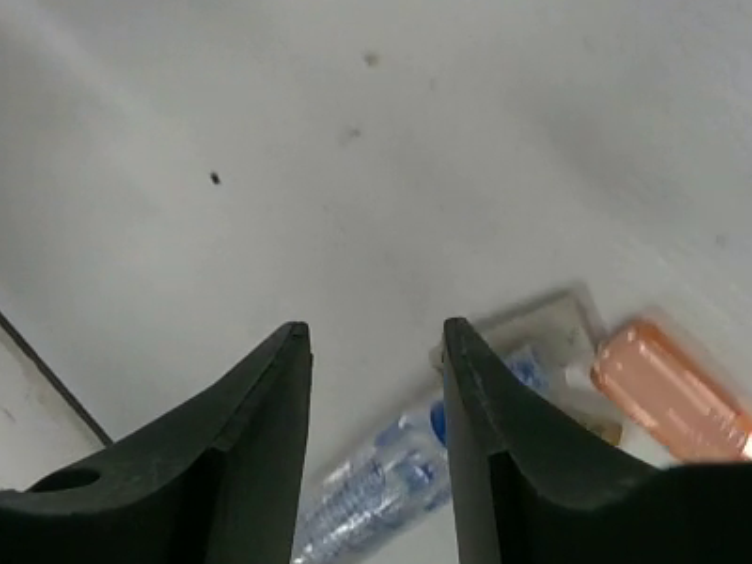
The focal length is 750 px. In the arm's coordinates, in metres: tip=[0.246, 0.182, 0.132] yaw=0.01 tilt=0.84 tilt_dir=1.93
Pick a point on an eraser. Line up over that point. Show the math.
Eraser: pixel (548, 326)
Going straight down, the gripper lands at: (507, 265)
Offset right in the image: about 0.016 m
Offset up in the image: about -0.018 m
Image right, in the arm's axes = (cos(yaw), sin(yaw)) = (cos(0.01), sin(0.01)) = (1.000, 0.010)
Image up, in the arm's axes = (-sin(yaw), cos(yaw)) = (-0.010, 1.000)
Move = offset right * image right + offset up * image up = 0.016 * (1.000, 0.010) + (-0.018) * (-0.010, 1.000) = (0.016, -0.018) m
New position = tip + move = (0.246, 0.182) + (0.016, -0.018) = (0.262, 0.164) m
Length of the move = sqrt(0.016^2 + (-0.018)^2) = 0.024 m
Lined up to begin with (within 0.02 m)? 0.024 >= 0.02, so no
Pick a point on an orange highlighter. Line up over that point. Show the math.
Orange highlighter: pixel (672, 393)
Going straight down, the gripper lands at: (507, 265)
Offset right in the image: about 0.054 m
Offset up in the image: about -0.037 m
Image right, in the arm's axes = (cos(yaw), sin(yaw)) = (cos(0.01), sin(0.01)) = (1.000, 0.010)
Image up, in the arm's axes = (-sin(yaw), cos(yaw)) = (-0.010, 1.000)
Move = offset right * image right + offset up * image up = 0.054 * (1.000, 0.010) + (-0.037) * (-0.010, 1.000) = (0.054, -0.036) m
New position = tip + move = (0.246, 0.182) + (0.054, -0.036) = (0.300, 0.146) m
Length of the move = sqrt(0.054^2 + (-0.036)^2) = 0.065 m
Lined up to begin with (within 0.02 m)? 0.065 >= 0.02, so no
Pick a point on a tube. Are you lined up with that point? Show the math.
Tube: pixel (371, 489)
Going straight down, the gripper lands at: (507, 265)
Offset right in the image: about -0.052 m
Offset up in the image: about -0.086 m
Image right, in the arm's axes = (cos(yaw), sin(yaw)) = (cos(0.01), sin(0.01)) = (1.000, 0.010)
Image up, in the arm's axes = (-sin(yaw), cos(yaw)) = (-0.010, 1.000)
Move = offset right * image right + offset up * image up = -0.052 * (1.000, 0.010) + (-0.086) * (-0.010, 1.000) = (-0.051, -0.087) m
New position = tip + move = (0.246, 0.182) + (-0.051, -0.087) = (0.195, 0.095) m
Length of the move = sqrt((-0.051)^2 + (-0.087)^2) = 0.101 m
Lined up (within 0.02 m)? 0.101 >= 0.02, so no
